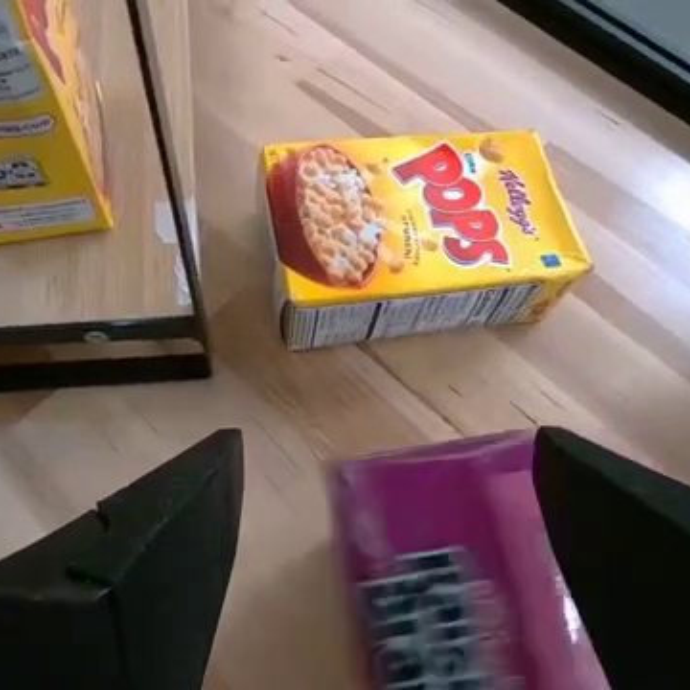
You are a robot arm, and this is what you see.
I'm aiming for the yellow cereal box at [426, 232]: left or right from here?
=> Right, as far as I can tell.
